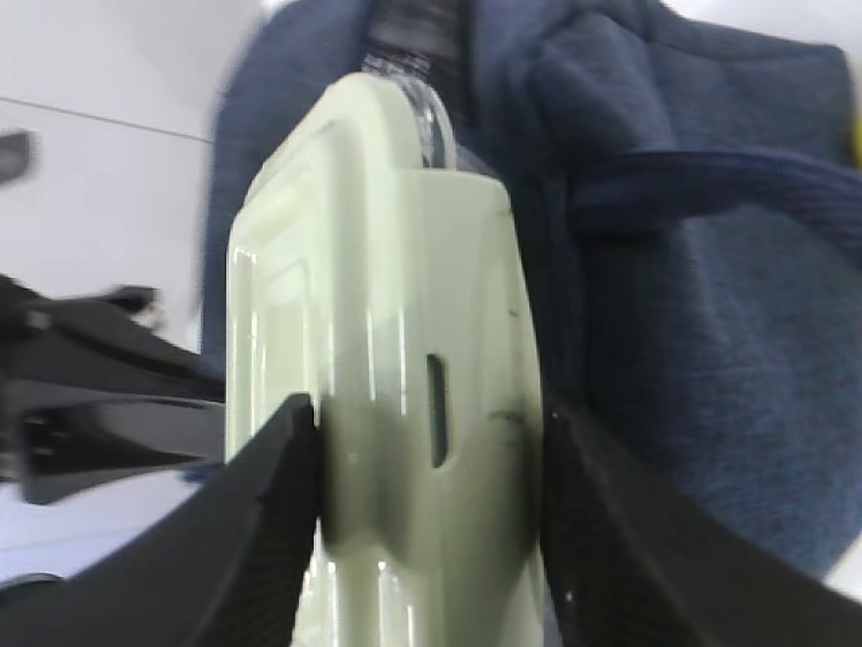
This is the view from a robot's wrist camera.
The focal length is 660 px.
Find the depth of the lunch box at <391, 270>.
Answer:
0.102 meters
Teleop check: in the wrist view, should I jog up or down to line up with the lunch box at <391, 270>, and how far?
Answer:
up by 0.035 meters
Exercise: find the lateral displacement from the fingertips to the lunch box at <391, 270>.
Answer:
left by 0.006 meters
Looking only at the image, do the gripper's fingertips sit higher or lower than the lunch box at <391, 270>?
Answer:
lower
